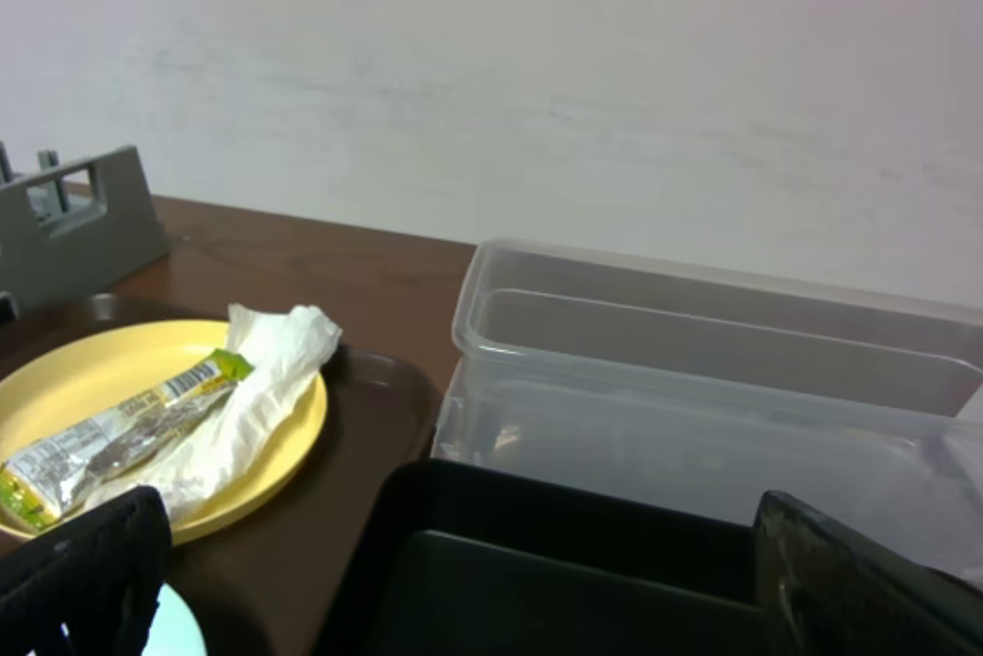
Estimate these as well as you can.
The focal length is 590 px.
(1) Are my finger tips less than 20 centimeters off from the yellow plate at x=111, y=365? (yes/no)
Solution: No
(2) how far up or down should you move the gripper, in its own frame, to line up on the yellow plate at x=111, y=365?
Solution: 10.8 centimeters down
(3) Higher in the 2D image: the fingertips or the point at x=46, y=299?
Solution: The point at x=46, y=299
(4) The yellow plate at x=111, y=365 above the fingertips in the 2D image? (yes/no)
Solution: Yes
